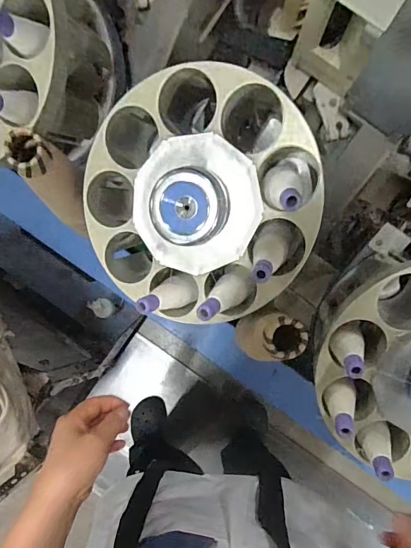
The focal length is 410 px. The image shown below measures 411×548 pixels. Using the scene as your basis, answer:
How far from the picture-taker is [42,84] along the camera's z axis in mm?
472

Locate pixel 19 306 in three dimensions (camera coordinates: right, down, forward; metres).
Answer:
(-0.576, 0.108, 1.232)

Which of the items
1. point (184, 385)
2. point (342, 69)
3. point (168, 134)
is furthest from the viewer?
point (184, 385)

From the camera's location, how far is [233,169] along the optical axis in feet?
1.457

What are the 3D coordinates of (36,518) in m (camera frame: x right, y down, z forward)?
(-0.149, 0.215, 0.316)

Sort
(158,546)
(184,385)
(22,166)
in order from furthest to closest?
(184,385)
(22,166)
(158,546)

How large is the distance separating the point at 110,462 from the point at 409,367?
2.766 feet

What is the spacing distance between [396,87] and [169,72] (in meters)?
0.254

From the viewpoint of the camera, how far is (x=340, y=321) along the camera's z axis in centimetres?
45.2

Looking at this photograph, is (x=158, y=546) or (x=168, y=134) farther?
(x=168, y=134)

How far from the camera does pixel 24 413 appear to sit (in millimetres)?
616

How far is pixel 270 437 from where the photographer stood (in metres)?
1.159

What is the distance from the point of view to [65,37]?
0.486 m

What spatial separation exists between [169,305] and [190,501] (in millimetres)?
248

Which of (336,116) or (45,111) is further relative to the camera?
(336,116)

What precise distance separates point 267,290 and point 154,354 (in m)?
0.850

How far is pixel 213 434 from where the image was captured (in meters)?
1.167

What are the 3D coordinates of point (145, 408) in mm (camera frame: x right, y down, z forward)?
(-183, 415, 1187)

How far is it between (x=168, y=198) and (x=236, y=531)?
34.7 centimetres

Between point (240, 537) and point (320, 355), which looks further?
point (320, 355)

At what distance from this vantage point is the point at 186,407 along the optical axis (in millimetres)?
1211

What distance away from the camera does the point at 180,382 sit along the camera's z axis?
4.043ft

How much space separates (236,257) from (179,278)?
8.4 cm
